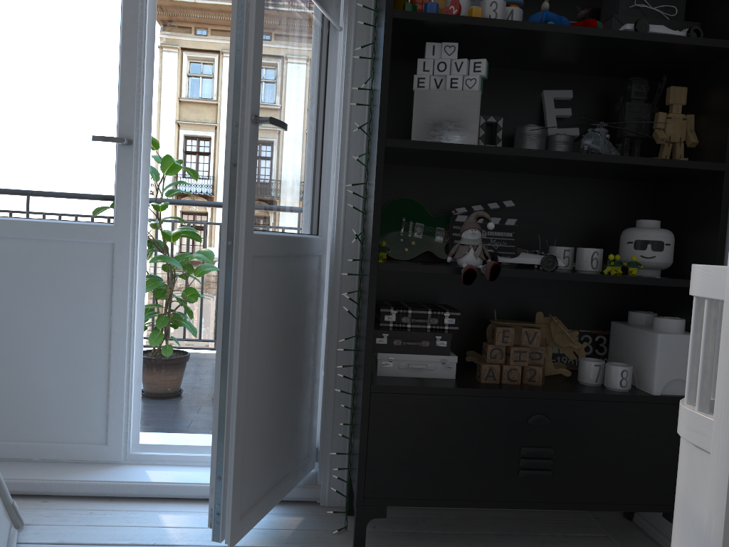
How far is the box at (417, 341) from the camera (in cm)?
175.1
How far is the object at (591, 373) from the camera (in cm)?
173.0
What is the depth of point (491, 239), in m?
1.806
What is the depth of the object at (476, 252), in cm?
156.0
